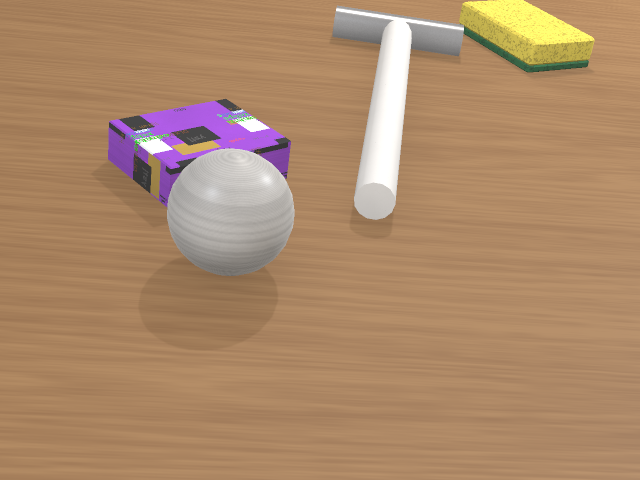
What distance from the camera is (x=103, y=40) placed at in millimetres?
837

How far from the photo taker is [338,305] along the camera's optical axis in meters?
0.549

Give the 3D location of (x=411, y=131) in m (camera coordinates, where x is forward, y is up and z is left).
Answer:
(0.756, 0.078, -0.066)

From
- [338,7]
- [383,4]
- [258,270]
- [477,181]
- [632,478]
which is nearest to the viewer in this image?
[632,478]

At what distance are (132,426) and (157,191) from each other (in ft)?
0.664

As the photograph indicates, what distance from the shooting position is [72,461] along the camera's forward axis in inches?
16.81

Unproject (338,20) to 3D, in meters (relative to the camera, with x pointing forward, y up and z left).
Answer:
(0.893, 0.187, -0.016)

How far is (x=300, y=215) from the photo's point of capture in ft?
2.061

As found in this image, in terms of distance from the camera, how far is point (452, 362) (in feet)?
1.700

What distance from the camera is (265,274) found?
1.860 ft

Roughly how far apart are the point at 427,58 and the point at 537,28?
0.104 meters

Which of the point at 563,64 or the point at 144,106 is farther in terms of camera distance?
the point at 563,64

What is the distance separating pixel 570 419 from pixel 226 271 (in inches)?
7.28

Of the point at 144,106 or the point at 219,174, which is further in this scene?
the point at 144,106

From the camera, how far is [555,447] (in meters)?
0.472

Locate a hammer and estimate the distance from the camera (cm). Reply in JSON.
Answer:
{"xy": [389, 94], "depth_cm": 74.4}

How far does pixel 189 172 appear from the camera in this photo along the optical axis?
0.534 meters

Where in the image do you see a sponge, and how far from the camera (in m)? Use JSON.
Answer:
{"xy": [526, 35], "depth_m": 0.893}

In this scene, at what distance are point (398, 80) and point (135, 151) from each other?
0.230 m
